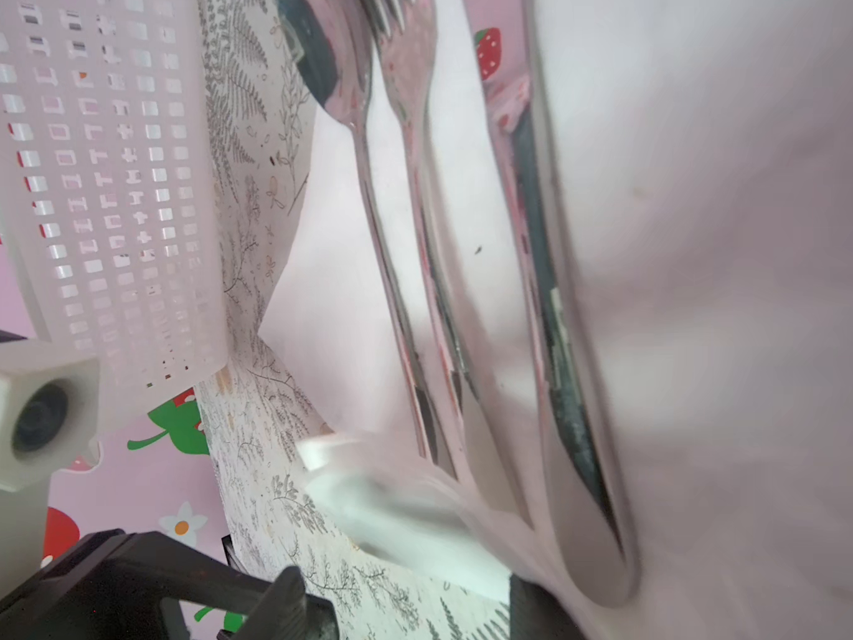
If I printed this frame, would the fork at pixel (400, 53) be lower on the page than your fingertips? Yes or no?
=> no
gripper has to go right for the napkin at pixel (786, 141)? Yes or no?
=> yes
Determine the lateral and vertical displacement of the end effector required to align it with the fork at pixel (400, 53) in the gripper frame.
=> 0.1 cm to the left / 10.3 cm up
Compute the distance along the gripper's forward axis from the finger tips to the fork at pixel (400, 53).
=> 6.9 cm
